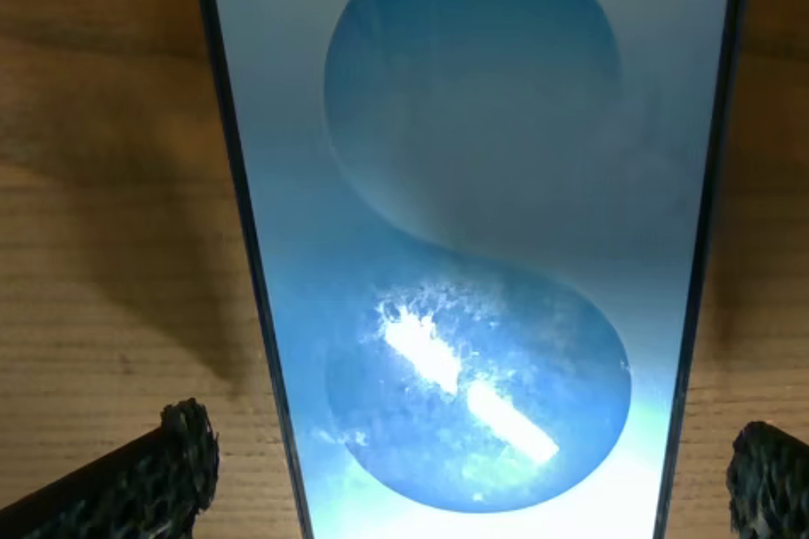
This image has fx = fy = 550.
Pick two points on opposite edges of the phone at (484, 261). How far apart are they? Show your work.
Physical size ≈ 7.4 cm
Edge pixels: (250, 261), (704, 261)
Size in pixels = 704 - 250 = 454 px
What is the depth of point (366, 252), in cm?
8.8
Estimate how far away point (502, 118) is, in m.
0.081
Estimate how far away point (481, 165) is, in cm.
8.4
